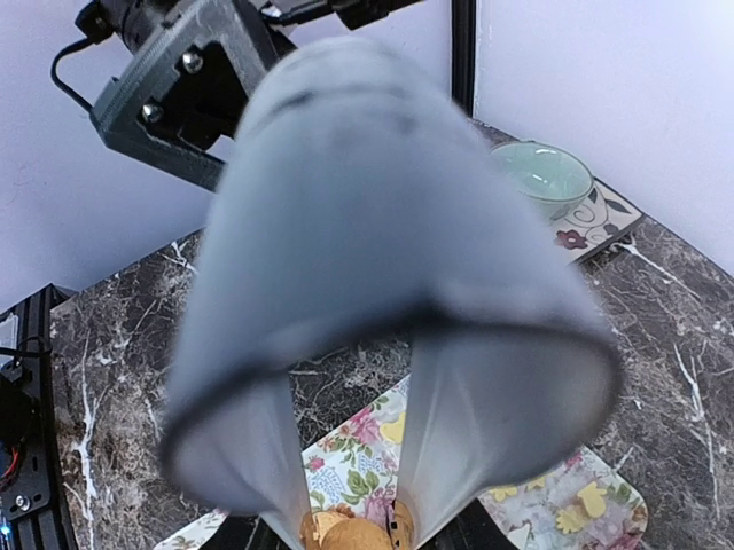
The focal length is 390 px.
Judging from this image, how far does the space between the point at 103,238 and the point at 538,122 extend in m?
0.652

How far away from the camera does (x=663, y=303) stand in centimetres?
32.0

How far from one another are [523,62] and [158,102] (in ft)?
1.888

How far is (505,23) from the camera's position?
0.491m

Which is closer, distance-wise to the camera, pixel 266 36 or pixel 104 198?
pixel 266 36

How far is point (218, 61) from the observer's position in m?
0.107

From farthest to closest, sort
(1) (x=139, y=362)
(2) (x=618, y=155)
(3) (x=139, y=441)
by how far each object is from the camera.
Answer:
(2) (x=618, y=155) > (1) (x=139, y=362) > (3) (x=139, y=441)

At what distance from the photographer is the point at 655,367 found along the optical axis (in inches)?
10.85

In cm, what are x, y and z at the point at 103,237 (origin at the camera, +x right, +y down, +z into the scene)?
(-32.9, -5.0, 43.9)

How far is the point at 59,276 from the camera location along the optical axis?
16.92 inches

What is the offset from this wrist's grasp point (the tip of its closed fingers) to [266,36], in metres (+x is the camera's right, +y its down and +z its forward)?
(-0.028, -0.126, 0.010)

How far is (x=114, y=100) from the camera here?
10.6 centimetres

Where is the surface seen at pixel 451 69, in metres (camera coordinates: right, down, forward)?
(0.164, -0.356, 0.601)

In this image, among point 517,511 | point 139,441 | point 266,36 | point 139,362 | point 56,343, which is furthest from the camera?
point 56,343

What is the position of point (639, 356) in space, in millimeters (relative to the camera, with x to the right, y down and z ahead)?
(255, 73, 286)

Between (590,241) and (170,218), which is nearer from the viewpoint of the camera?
(590,241)

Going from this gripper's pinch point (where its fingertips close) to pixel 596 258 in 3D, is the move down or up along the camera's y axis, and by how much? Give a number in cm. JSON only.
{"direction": "up", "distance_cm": 7.1}

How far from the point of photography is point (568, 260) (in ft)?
1.151

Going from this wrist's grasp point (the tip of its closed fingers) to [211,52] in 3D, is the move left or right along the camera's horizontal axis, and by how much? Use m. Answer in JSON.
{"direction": "left", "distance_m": 0.046}

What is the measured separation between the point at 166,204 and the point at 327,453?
0.377 m

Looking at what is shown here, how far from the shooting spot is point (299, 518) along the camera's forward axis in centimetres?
6.7

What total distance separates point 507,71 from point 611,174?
0.231 meters

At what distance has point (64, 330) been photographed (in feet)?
1.209

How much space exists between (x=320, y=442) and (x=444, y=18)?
621 millimetres

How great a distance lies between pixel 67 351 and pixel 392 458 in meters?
0.359

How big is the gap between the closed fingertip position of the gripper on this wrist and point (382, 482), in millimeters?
176

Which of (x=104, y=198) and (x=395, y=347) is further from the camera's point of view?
(x=104, y=198)
